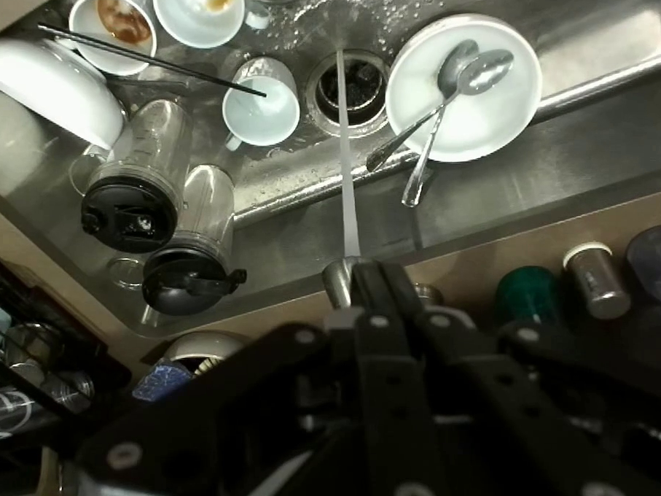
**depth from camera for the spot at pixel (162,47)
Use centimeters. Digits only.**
56.9

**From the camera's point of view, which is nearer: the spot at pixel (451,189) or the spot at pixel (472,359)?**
spot at pixel (472,359)

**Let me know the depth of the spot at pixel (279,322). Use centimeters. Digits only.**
67.2

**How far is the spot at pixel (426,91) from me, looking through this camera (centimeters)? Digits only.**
61.7

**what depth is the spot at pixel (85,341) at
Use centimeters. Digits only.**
69.1

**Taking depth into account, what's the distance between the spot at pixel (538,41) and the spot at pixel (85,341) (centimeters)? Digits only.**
66.3

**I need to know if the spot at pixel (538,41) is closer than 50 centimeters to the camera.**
no

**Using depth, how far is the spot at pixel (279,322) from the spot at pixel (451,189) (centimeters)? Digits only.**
26.9

